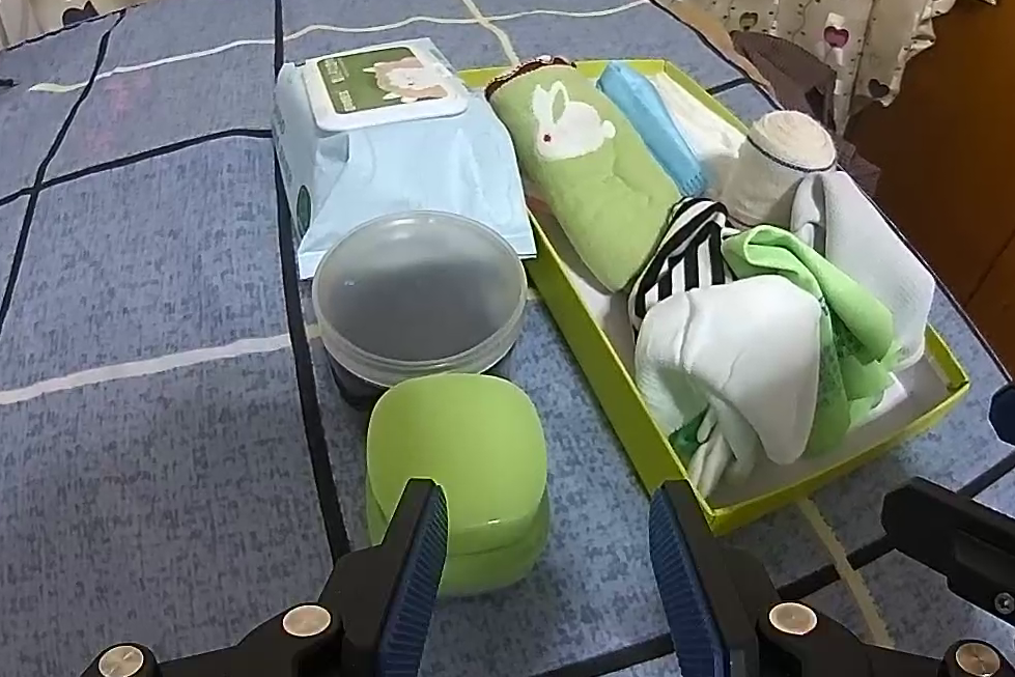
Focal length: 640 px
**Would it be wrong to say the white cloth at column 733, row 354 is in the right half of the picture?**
No

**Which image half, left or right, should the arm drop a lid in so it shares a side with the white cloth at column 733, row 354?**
Right

